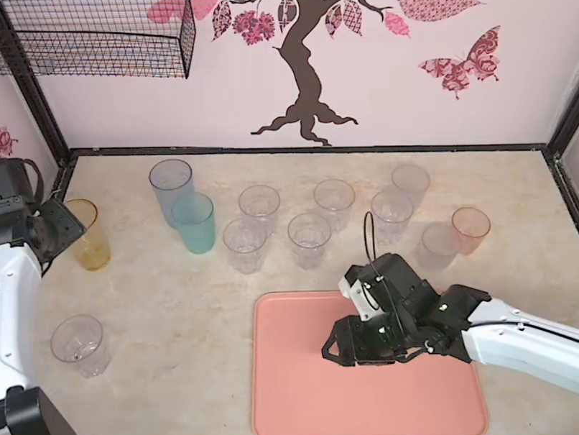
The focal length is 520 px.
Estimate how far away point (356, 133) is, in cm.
124.9
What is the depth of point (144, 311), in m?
0.974
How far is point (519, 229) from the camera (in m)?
1.099
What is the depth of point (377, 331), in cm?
72.3
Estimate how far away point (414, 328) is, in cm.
64.1
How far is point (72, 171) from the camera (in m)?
1.207
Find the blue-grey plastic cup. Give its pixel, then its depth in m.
(171, 180), 1.043 m
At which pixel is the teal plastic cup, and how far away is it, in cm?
(195, 214), 108.3 cm
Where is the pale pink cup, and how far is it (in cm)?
(439, 246), 105.1 cm
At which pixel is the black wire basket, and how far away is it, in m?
(149, 33), 0.811 m
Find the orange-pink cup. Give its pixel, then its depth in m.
(471, 225), 1.006 m
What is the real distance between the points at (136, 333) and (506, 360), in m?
0.646
